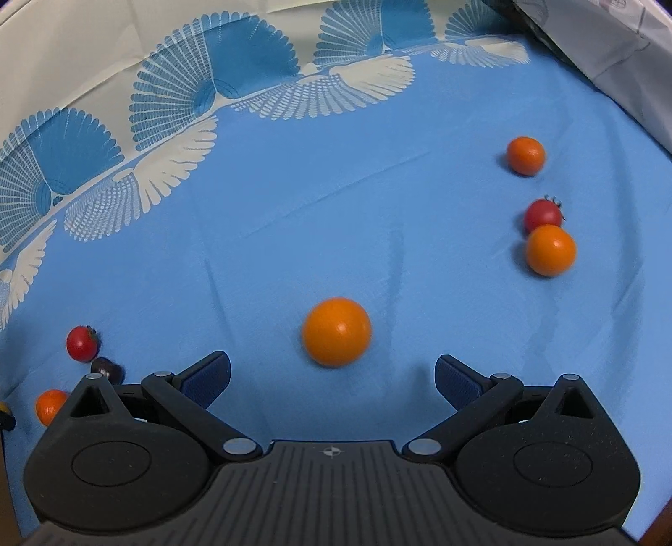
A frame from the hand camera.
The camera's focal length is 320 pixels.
estimated width of the orange fruit near (x=337, y=329) (millimetres) = 37
the orange fruit near (x=337, y=329) camera range (millimetres) = 159
viewer distance to the red fruit near (x=82, y=344) (millimetres) = 196
